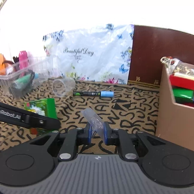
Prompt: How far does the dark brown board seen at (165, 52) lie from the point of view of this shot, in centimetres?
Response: The camera is 31.2 cm from the dark brown board seen at (165, 52).

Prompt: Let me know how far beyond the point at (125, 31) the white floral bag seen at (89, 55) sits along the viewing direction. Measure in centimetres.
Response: The white floral bag seen at (89, 55) sits 10.5 cm further back.

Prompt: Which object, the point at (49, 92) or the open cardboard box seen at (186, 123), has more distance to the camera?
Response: I think the point at (49, 92).

